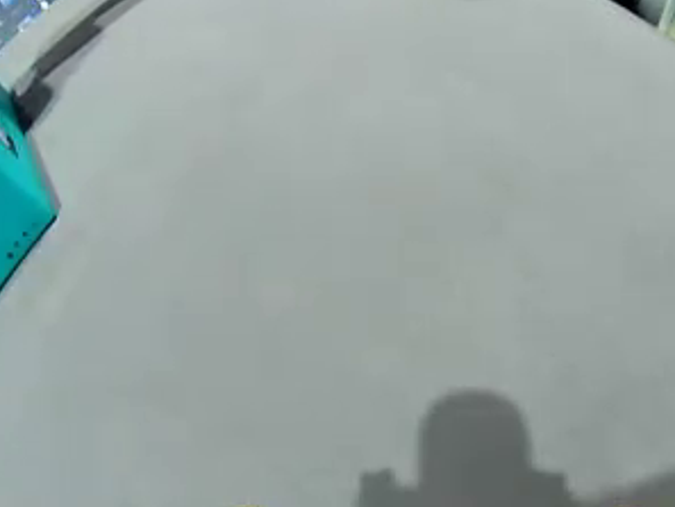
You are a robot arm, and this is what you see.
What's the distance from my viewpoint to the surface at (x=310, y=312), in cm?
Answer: 33.8 cm.
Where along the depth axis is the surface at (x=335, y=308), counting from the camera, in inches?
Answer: 13.2 in.
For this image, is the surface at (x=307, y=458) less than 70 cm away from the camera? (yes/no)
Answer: Yes.
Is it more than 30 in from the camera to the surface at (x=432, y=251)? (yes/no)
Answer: No.
